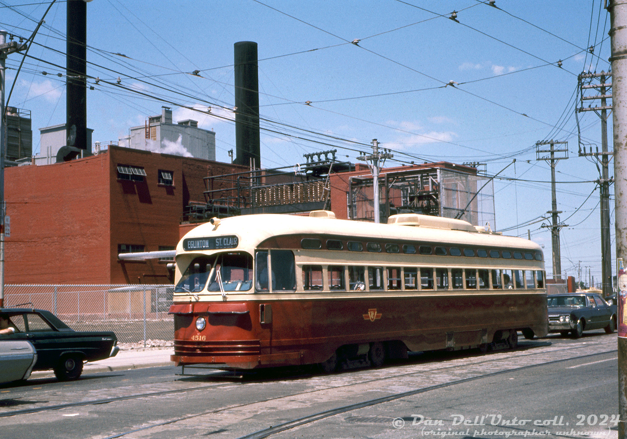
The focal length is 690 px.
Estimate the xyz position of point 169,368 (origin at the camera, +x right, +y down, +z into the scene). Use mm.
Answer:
(-3566, 3681, 17109)

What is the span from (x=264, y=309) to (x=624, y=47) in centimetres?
825

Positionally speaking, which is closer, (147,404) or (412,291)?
(147,404)

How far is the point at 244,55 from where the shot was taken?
57906 millimetres

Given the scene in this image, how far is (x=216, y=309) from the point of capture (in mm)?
12977

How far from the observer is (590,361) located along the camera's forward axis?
1531 cm

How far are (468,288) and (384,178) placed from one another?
27162 mm

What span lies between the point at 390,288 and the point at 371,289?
66 cm

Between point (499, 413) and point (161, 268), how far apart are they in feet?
136

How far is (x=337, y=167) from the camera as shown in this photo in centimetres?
5916

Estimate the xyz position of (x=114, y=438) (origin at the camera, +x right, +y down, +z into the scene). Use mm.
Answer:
(-2199, 2418, 7660)

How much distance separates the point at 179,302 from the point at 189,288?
34cm

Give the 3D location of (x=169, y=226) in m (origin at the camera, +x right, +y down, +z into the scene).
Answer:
(-10.46, 0.50, 50.38)

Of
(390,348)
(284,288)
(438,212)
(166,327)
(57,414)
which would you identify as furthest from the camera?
(438,212)

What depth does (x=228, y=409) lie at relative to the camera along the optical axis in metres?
9.54

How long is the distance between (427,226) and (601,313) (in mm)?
10703

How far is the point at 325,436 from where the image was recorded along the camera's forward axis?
762 cm

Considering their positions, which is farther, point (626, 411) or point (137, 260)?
point (137, 260)

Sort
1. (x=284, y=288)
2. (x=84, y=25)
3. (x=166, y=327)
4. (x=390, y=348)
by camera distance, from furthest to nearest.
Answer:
(x=84, y=25), (x=166, y=327), (x=390, y=348), (x=284, y=288)

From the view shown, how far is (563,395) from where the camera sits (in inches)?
408

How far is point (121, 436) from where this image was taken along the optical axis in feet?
25.5

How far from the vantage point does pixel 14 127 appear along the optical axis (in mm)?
69062
